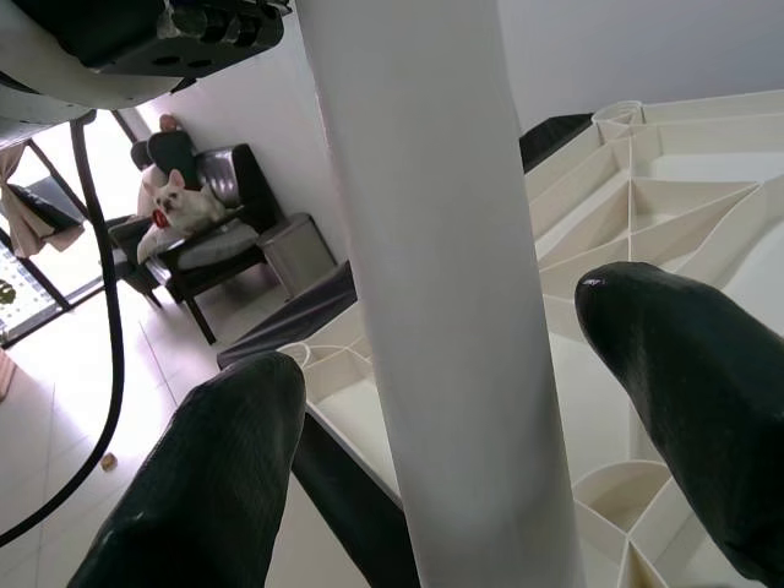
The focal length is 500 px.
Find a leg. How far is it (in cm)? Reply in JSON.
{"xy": [453, 306], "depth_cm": 8.5}
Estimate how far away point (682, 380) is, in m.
0.068
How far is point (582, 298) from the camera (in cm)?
10.1
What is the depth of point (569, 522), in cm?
9.5
